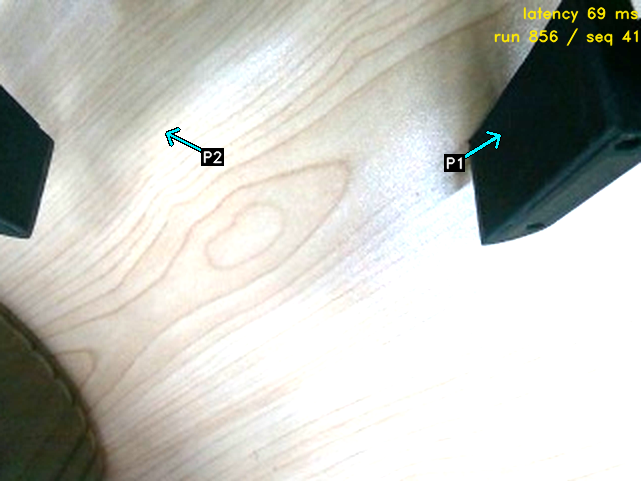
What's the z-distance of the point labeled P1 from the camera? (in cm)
7.7cm.
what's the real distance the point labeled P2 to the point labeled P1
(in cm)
7.2cm.
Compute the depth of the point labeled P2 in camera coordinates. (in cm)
10.2cm.
